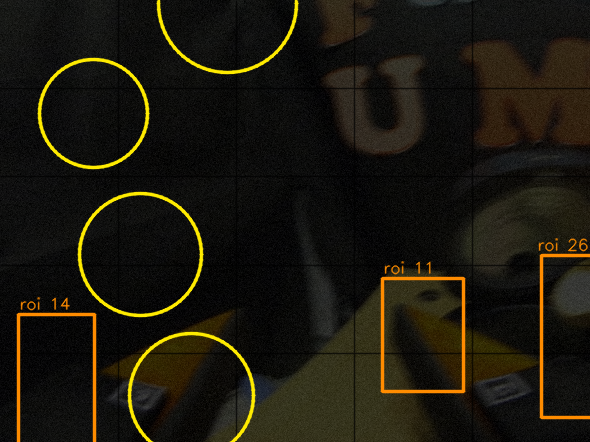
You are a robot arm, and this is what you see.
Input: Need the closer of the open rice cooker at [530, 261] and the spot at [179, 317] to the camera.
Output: The open rice cooker at [530, 261].
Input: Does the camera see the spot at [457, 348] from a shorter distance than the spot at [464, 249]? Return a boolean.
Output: True
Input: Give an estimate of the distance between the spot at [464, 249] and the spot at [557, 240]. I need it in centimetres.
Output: About 13.0 cm.
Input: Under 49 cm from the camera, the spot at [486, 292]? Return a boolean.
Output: True
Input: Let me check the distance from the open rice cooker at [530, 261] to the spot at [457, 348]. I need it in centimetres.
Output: About 32.1 cm.
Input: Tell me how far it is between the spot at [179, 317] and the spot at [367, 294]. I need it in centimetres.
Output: About 79.0 cm.
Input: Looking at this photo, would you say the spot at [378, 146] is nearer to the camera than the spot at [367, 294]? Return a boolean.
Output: True
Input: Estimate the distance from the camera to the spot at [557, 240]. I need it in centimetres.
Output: About 28.3 cm.
